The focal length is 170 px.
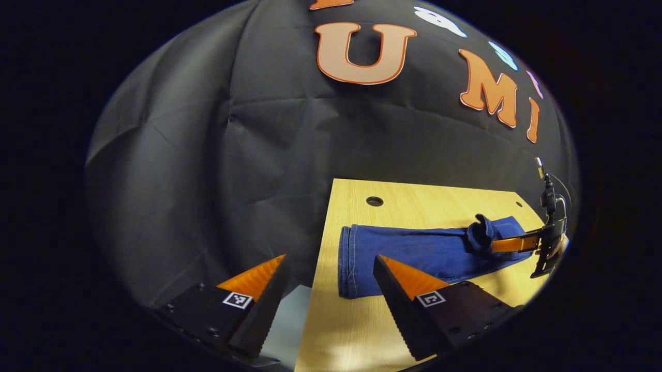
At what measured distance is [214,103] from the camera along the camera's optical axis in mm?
316

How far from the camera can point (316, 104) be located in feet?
1.39

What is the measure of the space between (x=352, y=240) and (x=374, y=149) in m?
0.34

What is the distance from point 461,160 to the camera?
48.3 cm

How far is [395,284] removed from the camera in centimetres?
8.6

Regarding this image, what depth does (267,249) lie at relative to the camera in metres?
0.67

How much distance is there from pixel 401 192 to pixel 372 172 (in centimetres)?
13.5

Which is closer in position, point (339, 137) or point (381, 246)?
point (381, 246)

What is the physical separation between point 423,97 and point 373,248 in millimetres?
498

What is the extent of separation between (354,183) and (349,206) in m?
0.14

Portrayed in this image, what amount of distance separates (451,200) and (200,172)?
84.9 centimetres

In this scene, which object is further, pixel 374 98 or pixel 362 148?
pixel 362 148

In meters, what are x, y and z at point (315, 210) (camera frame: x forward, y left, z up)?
(0.649, 0.060, -0.094)

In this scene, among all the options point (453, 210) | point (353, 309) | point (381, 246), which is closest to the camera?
point (353, 309)

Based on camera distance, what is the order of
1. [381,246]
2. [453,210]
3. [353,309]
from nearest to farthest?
[353,309], [381,246], [453,210]

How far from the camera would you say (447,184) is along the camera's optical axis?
22.84 inches

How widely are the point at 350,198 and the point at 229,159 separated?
412 mm

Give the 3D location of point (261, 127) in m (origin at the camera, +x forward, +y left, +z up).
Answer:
(0.437, 0.208, 0.210)

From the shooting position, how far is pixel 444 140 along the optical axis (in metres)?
0.45

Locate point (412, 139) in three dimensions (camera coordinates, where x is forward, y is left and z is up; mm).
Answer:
(471, -270, 185)

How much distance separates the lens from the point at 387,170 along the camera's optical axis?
1.887ft

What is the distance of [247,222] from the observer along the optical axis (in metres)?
0.57

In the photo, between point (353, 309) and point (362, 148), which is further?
point (362, 148)
